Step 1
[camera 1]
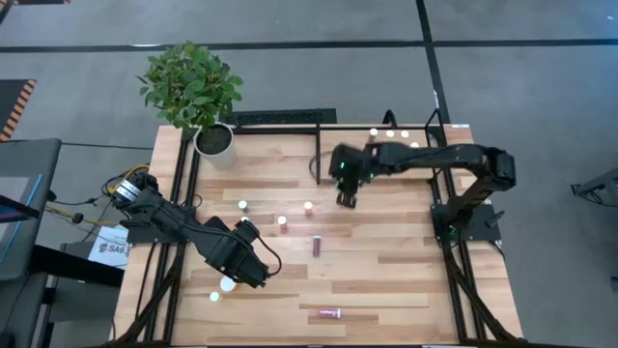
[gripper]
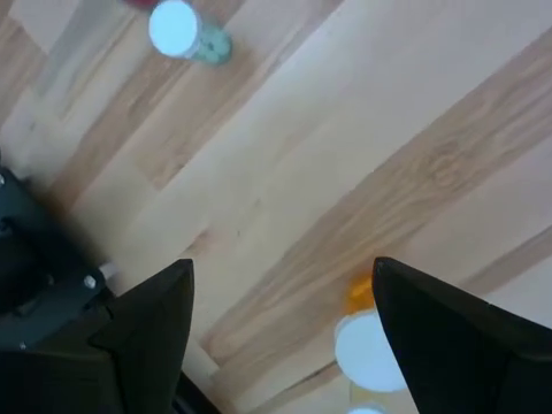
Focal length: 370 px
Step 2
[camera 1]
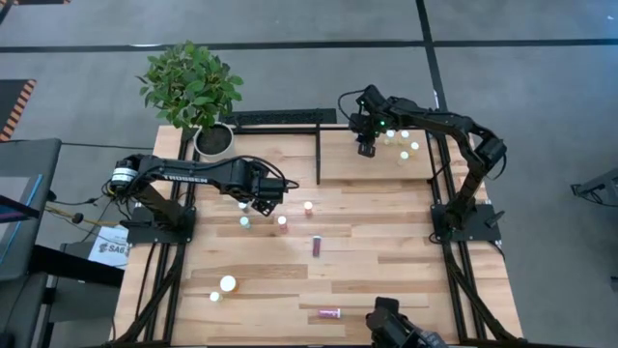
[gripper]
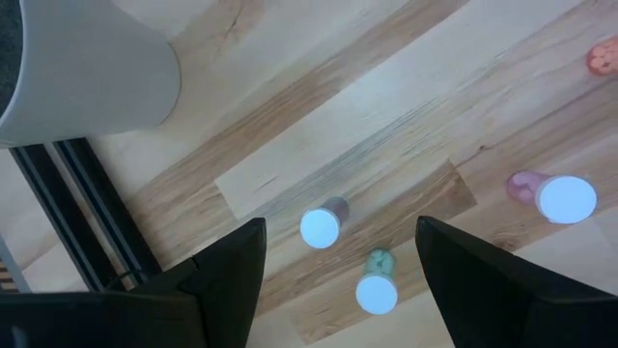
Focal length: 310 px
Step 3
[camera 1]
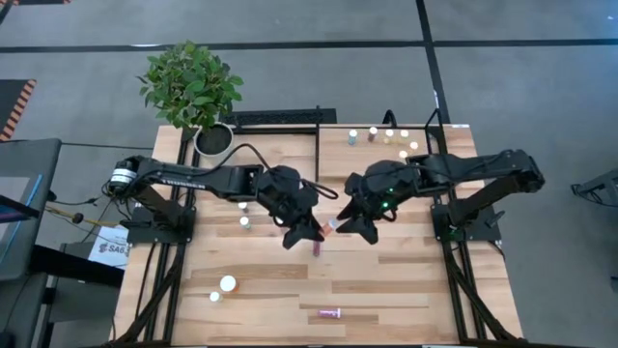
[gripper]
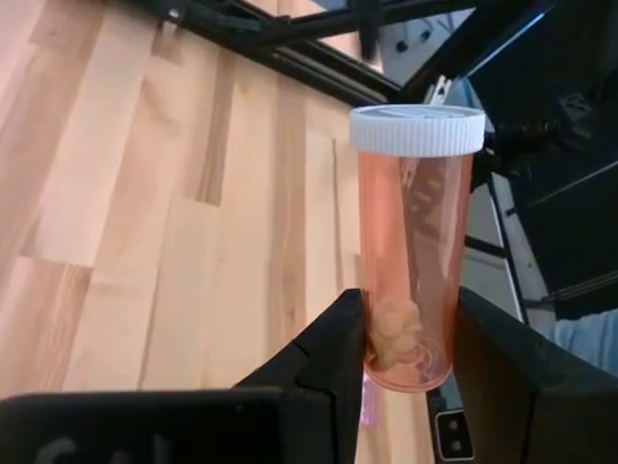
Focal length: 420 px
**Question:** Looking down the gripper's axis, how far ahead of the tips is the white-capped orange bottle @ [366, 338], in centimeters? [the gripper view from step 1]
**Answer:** For the fingertips to be even with the white-capped orange bottle @ [366, 338], the arm must advance 6.0 cm.

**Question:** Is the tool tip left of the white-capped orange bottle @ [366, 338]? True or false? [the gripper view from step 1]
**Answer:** true

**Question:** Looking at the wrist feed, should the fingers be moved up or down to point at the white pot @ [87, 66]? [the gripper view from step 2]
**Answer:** In the camera picture, the vertical way to aim at the white pot @ [87, 66] is up.

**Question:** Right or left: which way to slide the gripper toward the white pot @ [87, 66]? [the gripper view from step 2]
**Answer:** The white pot @ [87, 66] lies to the gripper's left.

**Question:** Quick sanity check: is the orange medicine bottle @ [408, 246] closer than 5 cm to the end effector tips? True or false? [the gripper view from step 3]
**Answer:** true

